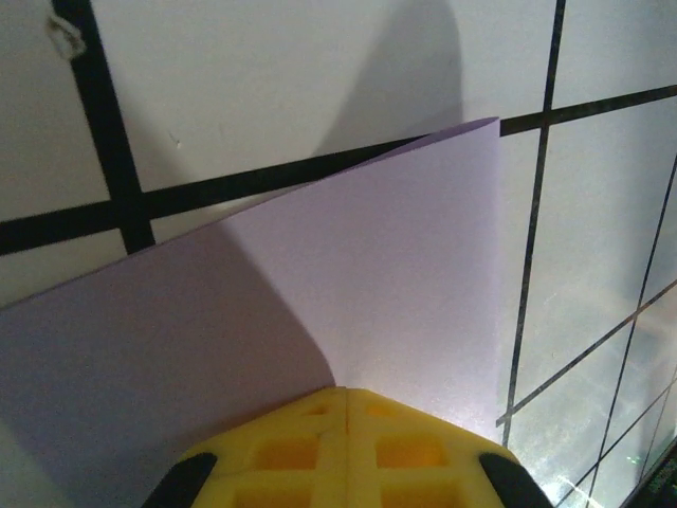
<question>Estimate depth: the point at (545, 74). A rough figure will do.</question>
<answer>10 centimeters</answer>
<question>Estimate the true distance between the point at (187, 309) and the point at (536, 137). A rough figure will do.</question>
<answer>9 centimeters</answer>
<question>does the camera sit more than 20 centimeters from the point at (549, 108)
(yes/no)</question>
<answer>No</answer>
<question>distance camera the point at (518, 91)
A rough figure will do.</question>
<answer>10 centimeters</answer>
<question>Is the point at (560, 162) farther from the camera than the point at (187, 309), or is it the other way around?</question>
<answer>The point at (560, 162)</answer>
